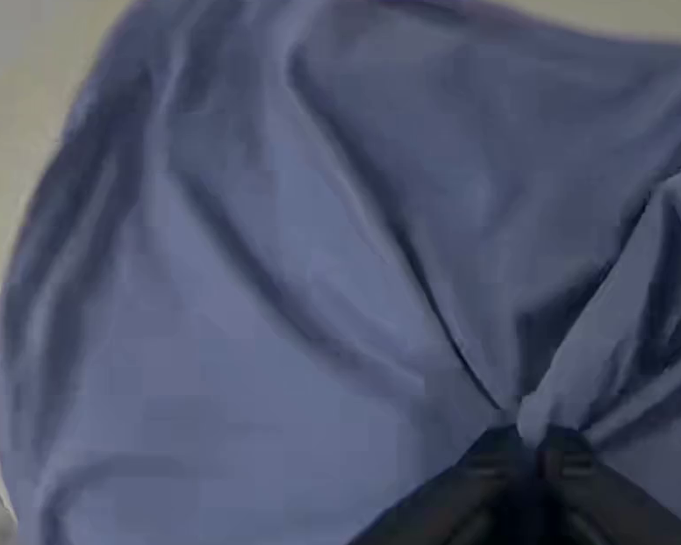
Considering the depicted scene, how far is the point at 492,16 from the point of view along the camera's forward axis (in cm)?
19.9

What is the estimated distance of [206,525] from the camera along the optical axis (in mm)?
157

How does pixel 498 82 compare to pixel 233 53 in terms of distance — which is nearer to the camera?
pixel 498 82

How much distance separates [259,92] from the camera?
0.20 meters

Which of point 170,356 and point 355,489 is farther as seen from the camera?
point 170,356

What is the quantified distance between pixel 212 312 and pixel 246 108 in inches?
3.33

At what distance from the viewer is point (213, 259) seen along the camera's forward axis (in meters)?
0.18

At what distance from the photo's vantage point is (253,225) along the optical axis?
0.596 feet

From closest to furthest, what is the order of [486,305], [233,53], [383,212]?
[486,305], [383,212], [233,53]

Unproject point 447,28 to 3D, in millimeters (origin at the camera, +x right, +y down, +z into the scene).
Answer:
(40, -104, 193)

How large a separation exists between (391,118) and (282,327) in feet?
0.27

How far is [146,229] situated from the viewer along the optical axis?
204 mm

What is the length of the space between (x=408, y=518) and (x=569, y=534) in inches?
1.11

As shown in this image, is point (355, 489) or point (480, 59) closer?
point (355, 489)

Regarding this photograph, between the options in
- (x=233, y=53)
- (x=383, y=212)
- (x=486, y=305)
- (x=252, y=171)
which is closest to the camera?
(x=486, y=305)

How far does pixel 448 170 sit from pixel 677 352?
0.309ft

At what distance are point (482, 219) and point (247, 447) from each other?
10.6cm

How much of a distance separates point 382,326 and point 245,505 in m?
0.07

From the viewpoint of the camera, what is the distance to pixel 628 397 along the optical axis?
112 mm

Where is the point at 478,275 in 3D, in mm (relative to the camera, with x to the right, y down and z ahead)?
(41, 1, 145)

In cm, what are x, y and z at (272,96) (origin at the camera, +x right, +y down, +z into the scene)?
(-3.1, -7.0, 20.0)

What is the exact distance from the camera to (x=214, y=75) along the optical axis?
22.4cm

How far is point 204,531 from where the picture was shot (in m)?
0.16
